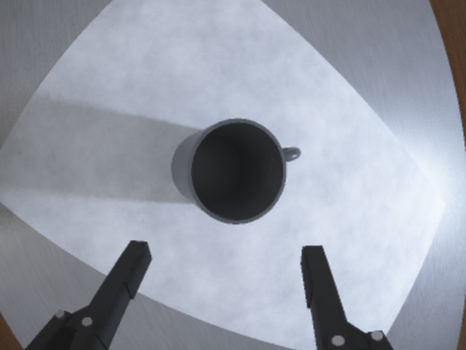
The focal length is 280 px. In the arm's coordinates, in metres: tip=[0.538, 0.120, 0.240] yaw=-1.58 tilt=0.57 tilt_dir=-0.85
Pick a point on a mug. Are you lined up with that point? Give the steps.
Mug: pixel (233, 170)
Spot straight below the gripper: (180, 208)
Offset right in the image ≈ 0.058 m
Offset up in the image ≈ 0.039 m
Image right, in the arm's axes = (cos(yaw), sin(yaw)) = (cos(-1.58), sin(-1.58)) = (-0.009, -1.000)
Image up, in the arm's axes = (-sin(yaw), cos(yaw)) = (1.000, -0.009)
Move = offset right × image right + offset up × image up = 0.058 × (-0.009, -1.000) + 0.039 × (1.000, -0.009) = (0.038, -0.058) m
Goal = tip + move = (0.538, 0.120) + (0.038, -0.058) = (0.576, 0.062) m
Length of the move = √(0.038² + (-0.058)²) = 0.069 m
Lined up (within 0.02 m)? 0.069 ≥ 0.02, so no
